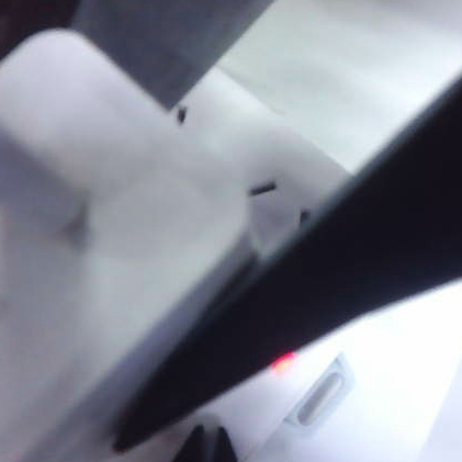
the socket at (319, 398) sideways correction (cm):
right by 2.4
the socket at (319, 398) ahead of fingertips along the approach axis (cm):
2.1
